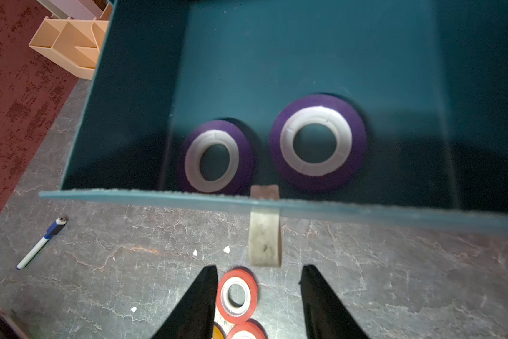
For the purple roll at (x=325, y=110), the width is 54 mm.
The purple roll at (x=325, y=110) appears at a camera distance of 117 mm.
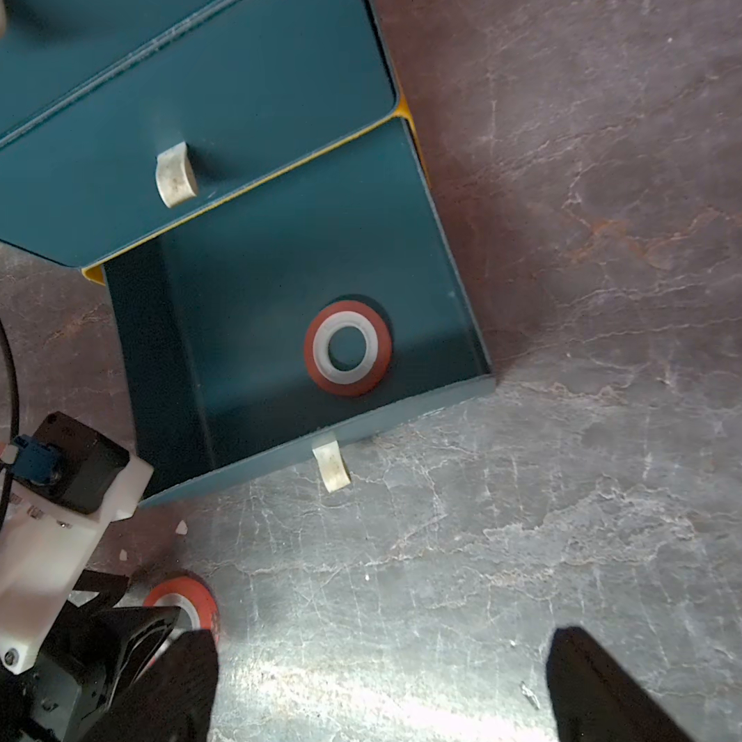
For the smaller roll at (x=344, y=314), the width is 53 mm.
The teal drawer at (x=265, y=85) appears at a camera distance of 177 mm.
